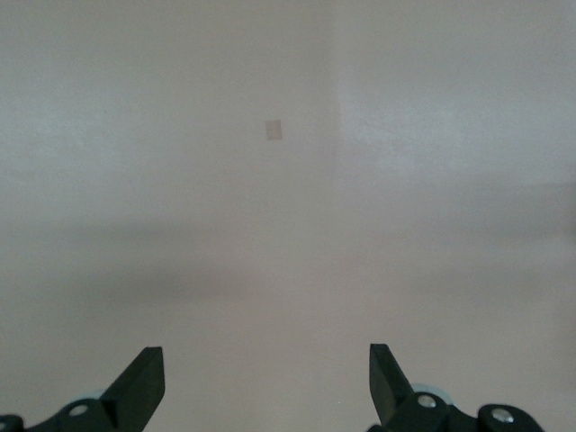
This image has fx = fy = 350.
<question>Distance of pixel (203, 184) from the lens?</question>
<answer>Its depth is about 54.2 cm.</answer>
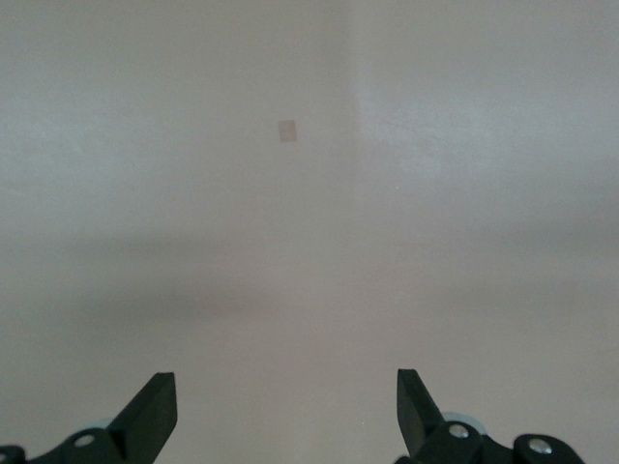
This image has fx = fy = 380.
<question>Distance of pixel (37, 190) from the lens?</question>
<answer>Its depth is about 52.6 cm.</answer>
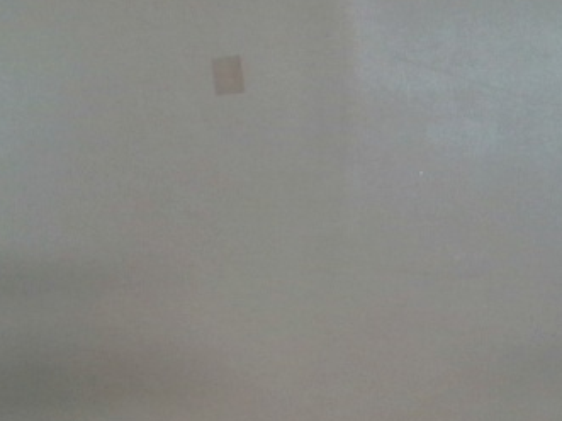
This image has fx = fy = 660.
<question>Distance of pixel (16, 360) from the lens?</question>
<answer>Its depth is about 55.0 cm.</answer>
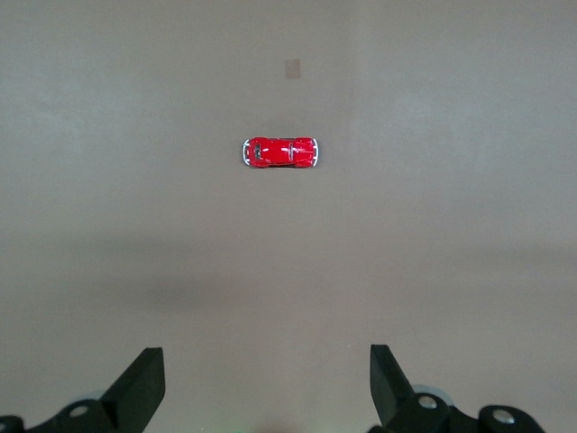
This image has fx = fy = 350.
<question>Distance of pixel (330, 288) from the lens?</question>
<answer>Its depth is about 59.7 cm.</answer>
